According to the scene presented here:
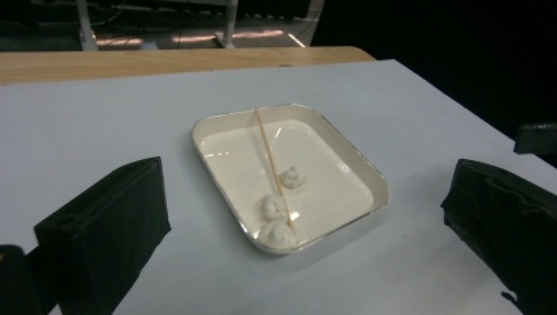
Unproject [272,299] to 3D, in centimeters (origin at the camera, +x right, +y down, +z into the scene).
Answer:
(-0.4, 9.3, 18.5)

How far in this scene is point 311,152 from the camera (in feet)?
0.978

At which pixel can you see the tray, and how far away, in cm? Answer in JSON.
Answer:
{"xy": [367, 177], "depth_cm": 28.3}

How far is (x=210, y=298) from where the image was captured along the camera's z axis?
0.176 m

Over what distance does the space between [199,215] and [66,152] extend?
11.9 cm

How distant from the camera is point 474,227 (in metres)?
0.075

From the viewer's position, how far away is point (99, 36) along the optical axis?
5.045ft

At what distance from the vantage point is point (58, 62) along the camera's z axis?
0.334 meters

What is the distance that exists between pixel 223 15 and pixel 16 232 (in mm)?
2214

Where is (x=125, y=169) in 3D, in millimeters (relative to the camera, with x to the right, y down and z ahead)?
(-41, 3, 76)

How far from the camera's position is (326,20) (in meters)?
1.058

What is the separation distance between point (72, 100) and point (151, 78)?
0.084 m

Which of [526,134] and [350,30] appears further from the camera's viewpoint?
[350,30]

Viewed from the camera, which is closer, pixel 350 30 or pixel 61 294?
pixel 61 294

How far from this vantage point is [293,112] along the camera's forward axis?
32.6 centimetres

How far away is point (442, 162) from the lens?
35.3cm

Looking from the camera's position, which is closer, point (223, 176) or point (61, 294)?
point (61, 294)

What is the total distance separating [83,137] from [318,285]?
22.4 cm
